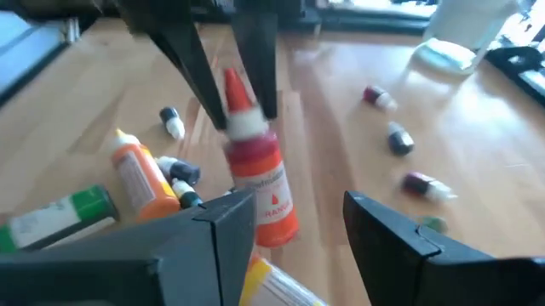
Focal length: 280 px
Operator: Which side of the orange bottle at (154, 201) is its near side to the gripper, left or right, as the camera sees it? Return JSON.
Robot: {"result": "right"}
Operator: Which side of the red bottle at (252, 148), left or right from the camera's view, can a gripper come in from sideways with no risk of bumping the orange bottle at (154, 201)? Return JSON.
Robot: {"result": "right"}
